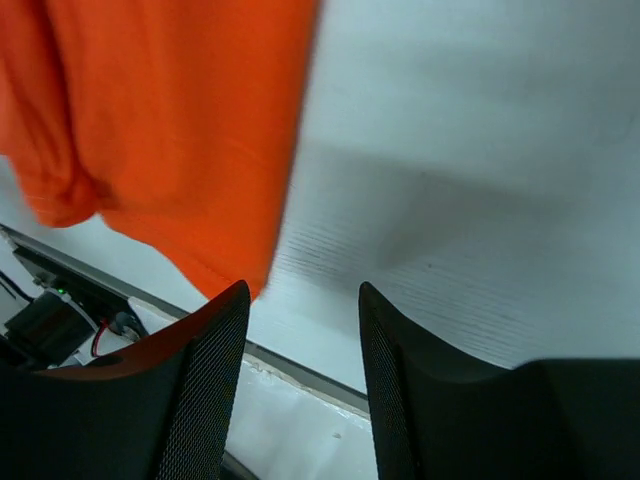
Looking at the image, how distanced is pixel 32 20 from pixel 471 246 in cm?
17.2

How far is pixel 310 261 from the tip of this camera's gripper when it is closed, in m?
0.018

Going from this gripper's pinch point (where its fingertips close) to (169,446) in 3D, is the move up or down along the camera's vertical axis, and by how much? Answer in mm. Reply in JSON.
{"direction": "down", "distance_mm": 20}

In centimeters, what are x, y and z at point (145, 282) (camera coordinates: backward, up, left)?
(-28.3, -2.7, 12.7)

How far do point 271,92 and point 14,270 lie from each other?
52.7cm

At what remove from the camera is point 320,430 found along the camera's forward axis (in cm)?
28.4

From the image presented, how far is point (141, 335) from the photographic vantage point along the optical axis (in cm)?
36.7

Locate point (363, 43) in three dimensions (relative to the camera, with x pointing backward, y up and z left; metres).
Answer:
(-0.094, 0.049, -0.010)

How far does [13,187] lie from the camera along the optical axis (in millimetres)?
299

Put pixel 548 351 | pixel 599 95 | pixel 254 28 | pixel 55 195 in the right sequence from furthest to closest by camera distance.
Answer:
pixel 55 195, pixel 548 351, pixel 254 28, pixel 599 95

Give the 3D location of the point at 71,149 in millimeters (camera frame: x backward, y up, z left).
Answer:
(-179, 45, 115)

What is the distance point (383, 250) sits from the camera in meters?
0.138

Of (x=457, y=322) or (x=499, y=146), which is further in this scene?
(x=457, y=322)

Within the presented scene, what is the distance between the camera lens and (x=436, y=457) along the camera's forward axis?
2.36 inches

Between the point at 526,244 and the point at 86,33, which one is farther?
the point at 86,33

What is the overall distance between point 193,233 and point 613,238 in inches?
6.58

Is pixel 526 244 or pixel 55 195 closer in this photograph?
pixel 526 244

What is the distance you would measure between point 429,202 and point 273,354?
6.86 inches

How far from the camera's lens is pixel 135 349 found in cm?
8.4

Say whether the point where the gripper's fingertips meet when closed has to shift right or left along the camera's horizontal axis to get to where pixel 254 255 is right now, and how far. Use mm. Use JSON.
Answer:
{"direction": "left", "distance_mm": 24}

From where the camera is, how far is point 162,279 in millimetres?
262

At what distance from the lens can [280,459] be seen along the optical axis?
0.416 metres

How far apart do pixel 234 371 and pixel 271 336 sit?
0.113m

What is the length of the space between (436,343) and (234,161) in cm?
9.6

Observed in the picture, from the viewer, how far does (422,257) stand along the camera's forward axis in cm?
13.0

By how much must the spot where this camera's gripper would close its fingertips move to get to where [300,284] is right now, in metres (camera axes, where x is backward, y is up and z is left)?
(-0.029, -0.001, 0.003)

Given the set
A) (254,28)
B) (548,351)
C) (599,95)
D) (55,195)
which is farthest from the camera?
(55,195)
